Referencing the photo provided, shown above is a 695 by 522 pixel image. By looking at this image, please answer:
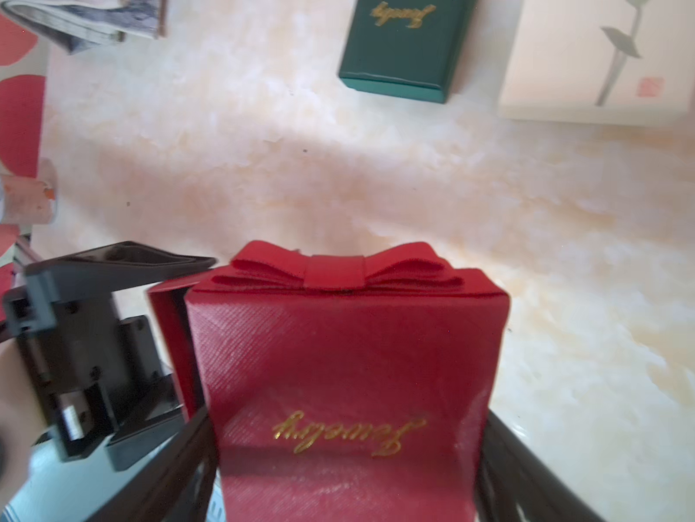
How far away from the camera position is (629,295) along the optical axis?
192 mm

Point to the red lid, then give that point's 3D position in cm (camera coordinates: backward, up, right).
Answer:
(346, 343), at (-7.6, -2.0, 0.0)

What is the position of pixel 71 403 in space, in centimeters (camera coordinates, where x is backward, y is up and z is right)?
(-15.7, -7.2, -15.1)

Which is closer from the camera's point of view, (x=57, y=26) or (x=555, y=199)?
(x=555, y=199)

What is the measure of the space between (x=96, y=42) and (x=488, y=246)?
579mm

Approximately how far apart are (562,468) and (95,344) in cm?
31.1

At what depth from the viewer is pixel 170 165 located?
35.7cm

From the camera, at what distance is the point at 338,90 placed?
0.854 ft

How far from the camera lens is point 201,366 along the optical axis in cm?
7.9

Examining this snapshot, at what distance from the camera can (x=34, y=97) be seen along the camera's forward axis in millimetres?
504

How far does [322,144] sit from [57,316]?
0.713 feet

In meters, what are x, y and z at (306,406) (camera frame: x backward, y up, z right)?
(-0.081, -0.037, -0.011)

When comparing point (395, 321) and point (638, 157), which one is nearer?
point (395, 321)

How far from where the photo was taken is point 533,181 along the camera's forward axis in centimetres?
20.8

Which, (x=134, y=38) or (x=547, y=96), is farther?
(x=134, y=38)

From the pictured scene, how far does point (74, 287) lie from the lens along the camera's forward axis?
14.0cm

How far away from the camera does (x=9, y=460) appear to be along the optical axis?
10.3cm

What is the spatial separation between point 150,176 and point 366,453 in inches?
16.61
